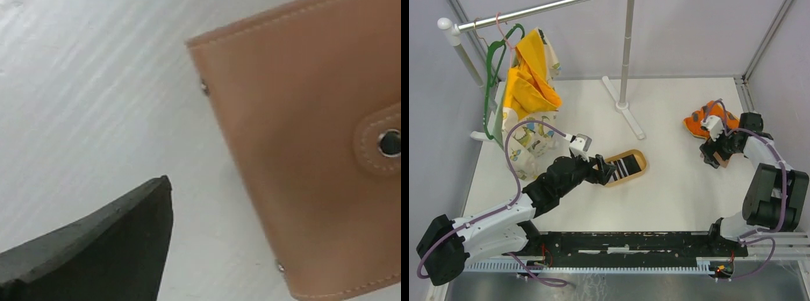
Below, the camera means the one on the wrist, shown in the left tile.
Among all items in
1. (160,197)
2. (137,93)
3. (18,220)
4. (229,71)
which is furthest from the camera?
(18,220)

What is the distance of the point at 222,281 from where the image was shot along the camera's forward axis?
20.6cm

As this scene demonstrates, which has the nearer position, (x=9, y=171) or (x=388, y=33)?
(x=388, y=33)

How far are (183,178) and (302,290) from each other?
6.1 cm

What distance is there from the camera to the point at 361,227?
0.170m

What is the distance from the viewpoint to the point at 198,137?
190 millimetres

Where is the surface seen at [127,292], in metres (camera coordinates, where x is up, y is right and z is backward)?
(-0.031, -0.015, -0.118)

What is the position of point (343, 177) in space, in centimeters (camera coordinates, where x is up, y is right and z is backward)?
(-0.9, 4.8, -16.5)

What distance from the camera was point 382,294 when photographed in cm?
19.8

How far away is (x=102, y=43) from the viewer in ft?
0.607

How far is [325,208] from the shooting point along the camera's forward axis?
17.0cm

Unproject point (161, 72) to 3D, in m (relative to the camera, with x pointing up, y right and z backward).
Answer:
(0.028, -0.013, -0.185)

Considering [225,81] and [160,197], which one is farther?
[225,81]

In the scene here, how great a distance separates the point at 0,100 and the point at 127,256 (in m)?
0.104

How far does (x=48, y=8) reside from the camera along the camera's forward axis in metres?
0.184

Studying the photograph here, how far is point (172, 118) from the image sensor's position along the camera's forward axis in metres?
0.189

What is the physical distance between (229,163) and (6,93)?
82 mm

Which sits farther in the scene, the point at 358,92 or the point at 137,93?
the point at 137,93

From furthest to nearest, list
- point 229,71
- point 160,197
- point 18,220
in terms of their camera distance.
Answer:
point 18,220 > point 229,71 > point 160,197

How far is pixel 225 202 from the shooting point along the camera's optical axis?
0.196 m

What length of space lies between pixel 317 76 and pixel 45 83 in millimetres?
97

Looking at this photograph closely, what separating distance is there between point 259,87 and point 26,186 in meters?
0.099

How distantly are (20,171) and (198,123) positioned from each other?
0.068m
